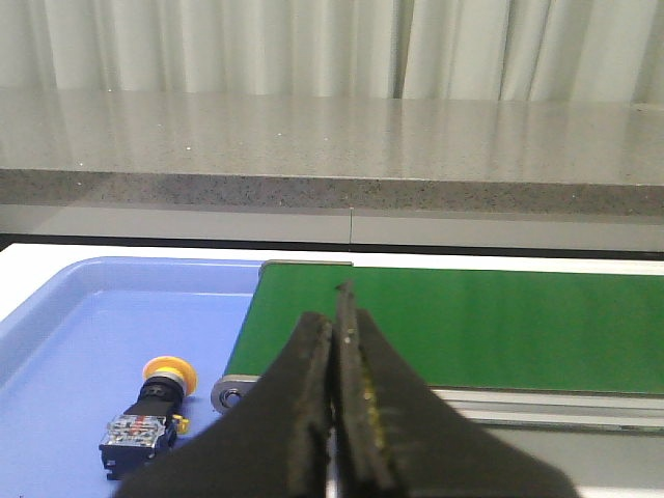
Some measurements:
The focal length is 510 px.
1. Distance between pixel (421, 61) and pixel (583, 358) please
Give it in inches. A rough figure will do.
About 35 in.
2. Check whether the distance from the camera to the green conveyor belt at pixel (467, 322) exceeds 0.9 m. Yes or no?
No.
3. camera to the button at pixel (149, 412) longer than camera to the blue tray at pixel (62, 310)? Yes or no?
No.
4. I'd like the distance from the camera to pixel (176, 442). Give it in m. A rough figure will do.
About 0.34 m.
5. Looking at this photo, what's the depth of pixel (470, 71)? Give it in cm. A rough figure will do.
About 109 cm.
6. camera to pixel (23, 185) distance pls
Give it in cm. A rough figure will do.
About 59 cm.
